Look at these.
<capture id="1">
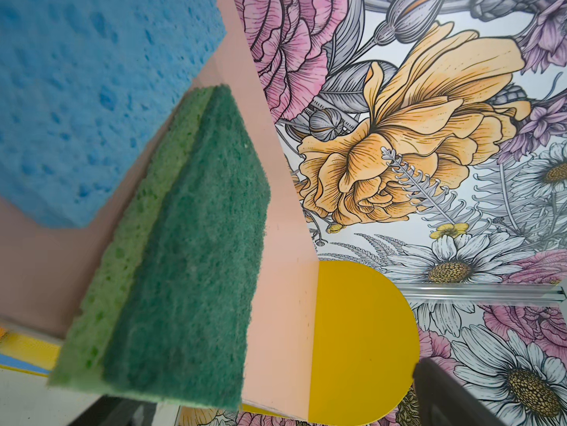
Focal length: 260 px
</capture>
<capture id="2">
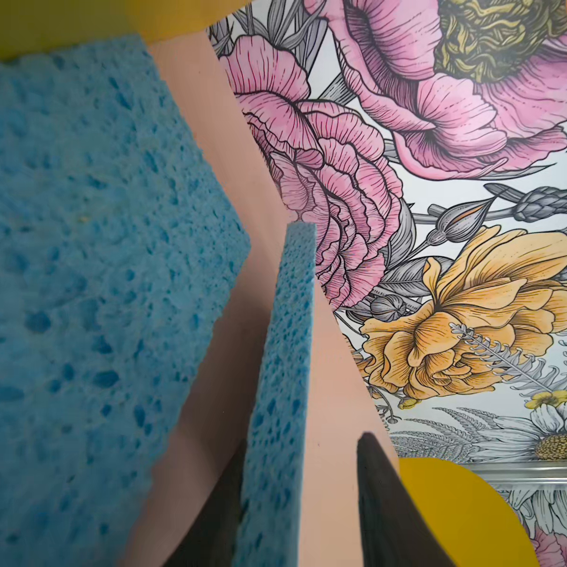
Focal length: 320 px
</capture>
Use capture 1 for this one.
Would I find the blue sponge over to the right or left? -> Left
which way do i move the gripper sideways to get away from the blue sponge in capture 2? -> Right
